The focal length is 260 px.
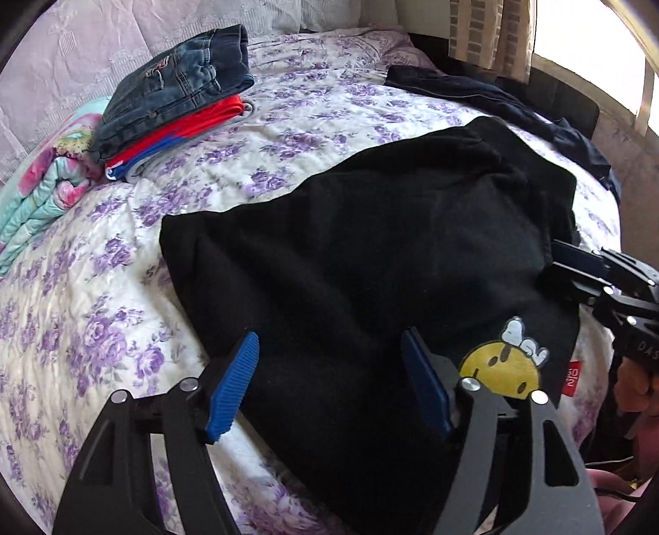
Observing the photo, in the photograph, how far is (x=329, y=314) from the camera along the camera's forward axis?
0.394 ft

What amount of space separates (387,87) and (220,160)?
1.332ft

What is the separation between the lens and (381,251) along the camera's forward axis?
0.133m

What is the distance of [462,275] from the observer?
0.117m

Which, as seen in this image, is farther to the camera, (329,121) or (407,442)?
(329,121)

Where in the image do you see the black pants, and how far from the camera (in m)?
(352, 246), 0.138 m

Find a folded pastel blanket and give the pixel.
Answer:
[43,192]

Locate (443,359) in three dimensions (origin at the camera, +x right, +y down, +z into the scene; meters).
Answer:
(0.042, 0.034, 0.084)

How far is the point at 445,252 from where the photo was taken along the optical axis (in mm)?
125

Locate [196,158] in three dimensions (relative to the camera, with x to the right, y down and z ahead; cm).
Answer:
(-16.5, -13.7, 27.0)

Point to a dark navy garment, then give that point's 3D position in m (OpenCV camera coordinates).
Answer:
(498, 104), at (0.352, -0.342, 0.370)

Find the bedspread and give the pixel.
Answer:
[80,313]

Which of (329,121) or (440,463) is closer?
(440,463)

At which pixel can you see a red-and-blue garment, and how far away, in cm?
(172, 134), 27.2 cm

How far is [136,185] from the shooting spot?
0.825 ft

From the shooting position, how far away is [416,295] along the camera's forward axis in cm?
11.8

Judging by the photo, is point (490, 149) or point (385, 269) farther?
point (490, 149)

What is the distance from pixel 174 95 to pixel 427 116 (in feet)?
1.195

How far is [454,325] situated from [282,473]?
4.13 inches

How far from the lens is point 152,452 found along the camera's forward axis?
78mm

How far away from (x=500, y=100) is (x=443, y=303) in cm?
54.5

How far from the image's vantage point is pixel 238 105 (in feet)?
1.024
